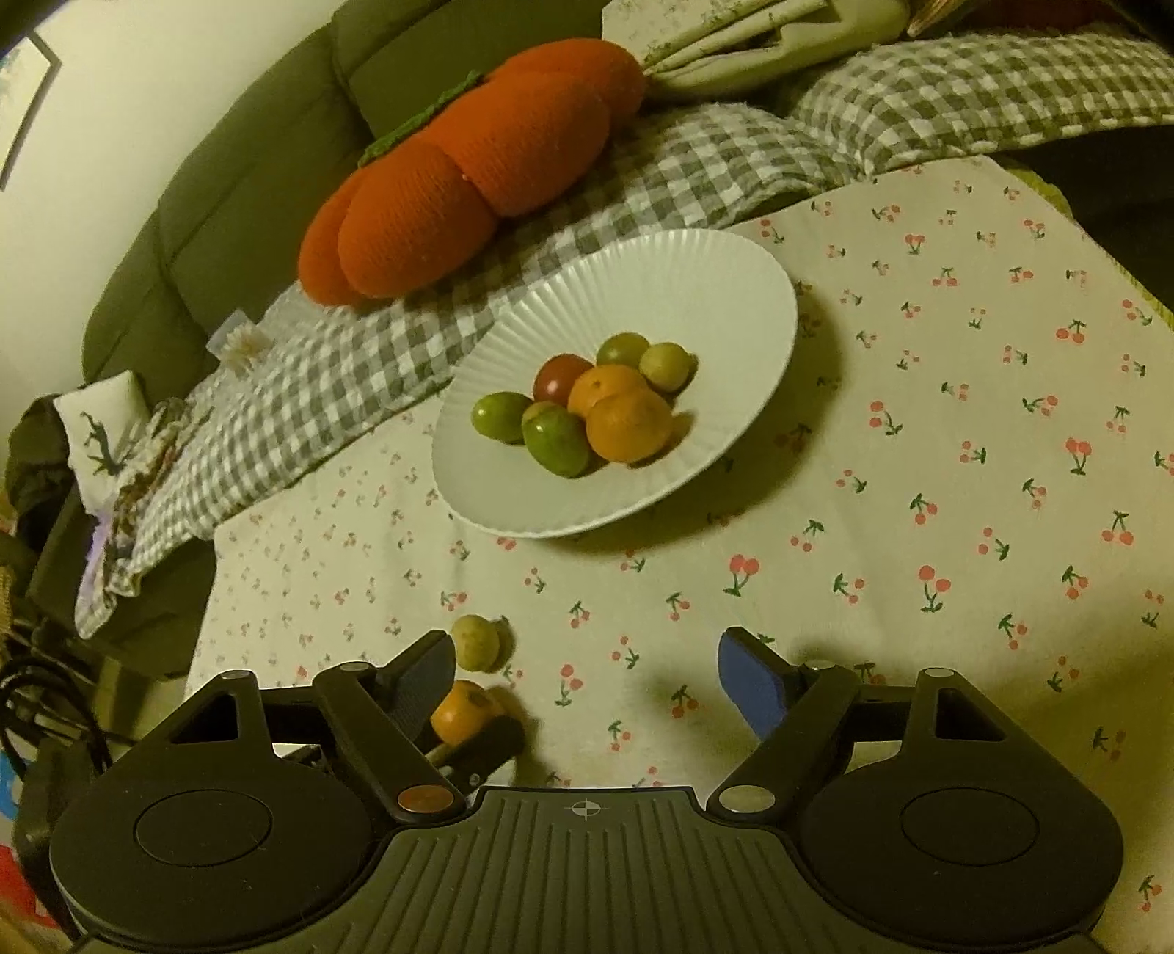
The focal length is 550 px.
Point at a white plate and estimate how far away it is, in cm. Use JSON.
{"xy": [711, 293], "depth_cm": 27.9}
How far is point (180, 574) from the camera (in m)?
0.65
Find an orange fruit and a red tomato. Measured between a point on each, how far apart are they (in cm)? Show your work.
Orange fruit: at (629, 425), depth ≈ 22.9 cm
Red tomato: at (560, 372), depth ≈ 29.2 cm
Offset in the image plane ≈ 5.1 cm
Depth offset = 29.2 − 22.9 = 6.3 cm
Straight-line distance = √(offset in the image plane² + depth offset²) = √(5.1² + 6.3²) = 8.1 cm
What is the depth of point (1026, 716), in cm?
12.6
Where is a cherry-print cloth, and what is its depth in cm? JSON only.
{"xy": [952, 485], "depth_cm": 18.1}
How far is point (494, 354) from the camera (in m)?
0.34
